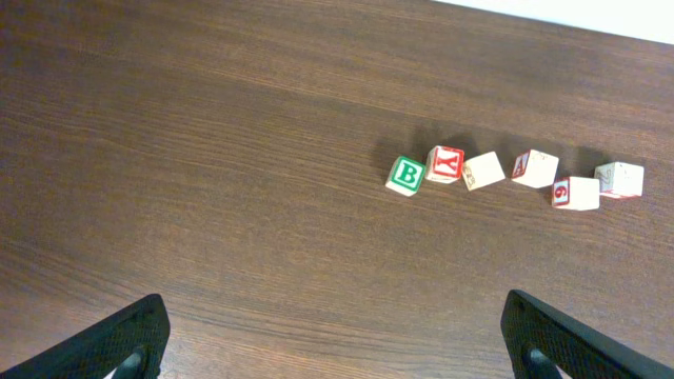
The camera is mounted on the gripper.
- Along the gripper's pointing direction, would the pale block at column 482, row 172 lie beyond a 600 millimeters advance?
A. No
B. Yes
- A
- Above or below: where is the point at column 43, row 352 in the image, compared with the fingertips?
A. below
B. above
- A
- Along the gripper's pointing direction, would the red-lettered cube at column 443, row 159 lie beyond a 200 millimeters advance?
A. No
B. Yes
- B
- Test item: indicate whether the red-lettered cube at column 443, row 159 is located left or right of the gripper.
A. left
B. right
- B
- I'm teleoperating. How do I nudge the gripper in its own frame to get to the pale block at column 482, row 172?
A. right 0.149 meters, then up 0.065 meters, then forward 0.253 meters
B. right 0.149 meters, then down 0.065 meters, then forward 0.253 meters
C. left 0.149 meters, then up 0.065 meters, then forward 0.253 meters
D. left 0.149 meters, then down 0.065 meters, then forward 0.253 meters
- B
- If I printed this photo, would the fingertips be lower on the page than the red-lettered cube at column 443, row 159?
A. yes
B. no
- A
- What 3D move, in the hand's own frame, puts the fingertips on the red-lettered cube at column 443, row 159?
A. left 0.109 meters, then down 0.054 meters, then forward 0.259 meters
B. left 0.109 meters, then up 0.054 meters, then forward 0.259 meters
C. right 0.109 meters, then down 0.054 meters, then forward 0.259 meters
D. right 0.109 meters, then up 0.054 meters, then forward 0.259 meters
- C
